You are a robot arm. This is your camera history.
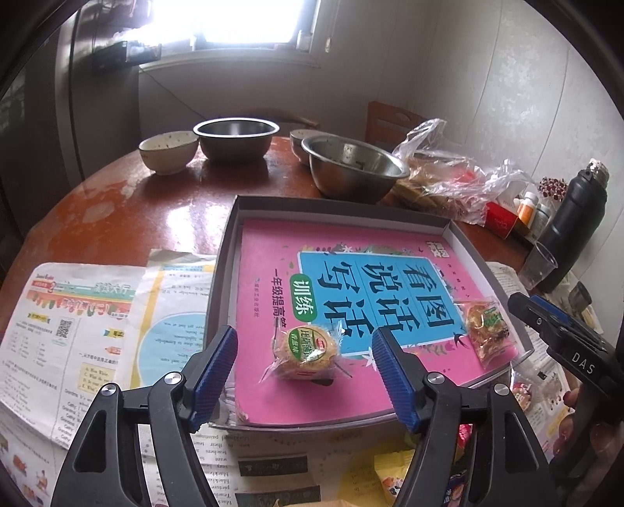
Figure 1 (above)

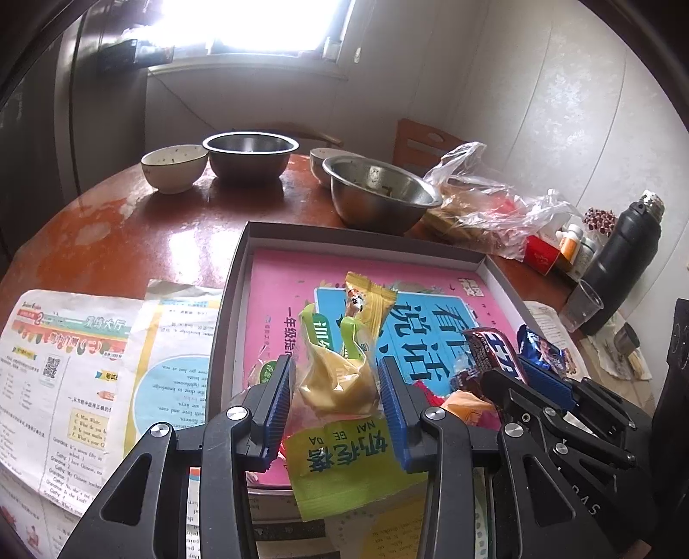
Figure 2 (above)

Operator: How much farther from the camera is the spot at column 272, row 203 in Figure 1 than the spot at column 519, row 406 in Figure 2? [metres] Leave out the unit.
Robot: 0.159
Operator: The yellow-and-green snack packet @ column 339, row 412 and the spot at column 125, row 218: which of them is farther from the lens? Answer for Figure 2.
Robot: spot at column 125, row 218
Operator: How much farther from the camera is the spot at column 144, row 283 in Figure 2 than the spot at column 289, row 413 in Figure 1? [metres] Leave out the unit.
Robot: 0.069
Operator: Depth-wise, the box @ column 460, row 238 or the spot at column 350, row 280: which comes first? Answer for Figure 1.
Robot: spot at column 350, row 280
